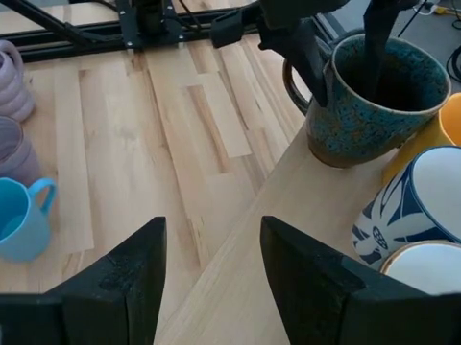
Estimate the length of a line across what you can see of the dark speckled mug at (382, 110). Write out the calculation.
Actual size ~ 8.7 cm
Opposite edges: (326, 82), (418, 128)
Apparent size = sqrt((418 - 326)**2 + (128 - 82)**2) = 103 px
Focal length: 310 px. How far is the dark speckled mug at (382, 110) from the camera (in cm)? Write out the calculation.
Depth = focal length * actual size / apparent size = 310 * 8.7 / 103 = 26.2 cm
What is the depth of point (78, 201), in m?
0.474
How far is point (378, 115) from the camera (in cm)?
25.4
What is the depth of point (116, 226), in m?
0.455
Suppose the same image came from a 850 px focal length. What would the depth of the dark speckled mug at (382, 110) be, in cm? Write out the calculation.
Depth = focal length * actual size / apparent size = 850 * 8.7 / 103 = 71.8 cm
